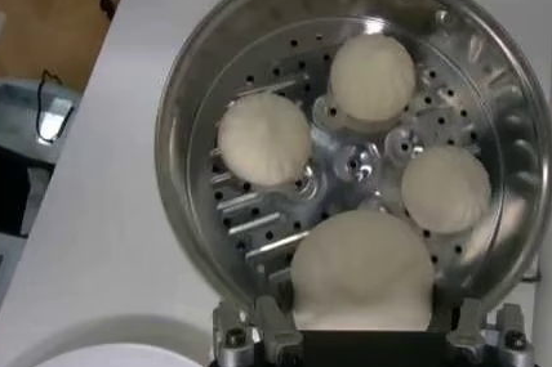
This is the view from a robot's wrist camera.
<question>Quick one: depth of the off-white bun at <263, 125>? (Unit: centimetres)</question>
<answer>It's about 32.7 centimetres away.</answer>
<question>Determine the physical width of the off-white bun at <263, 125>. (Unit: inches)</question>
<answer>About 2.8 inches.</answer>
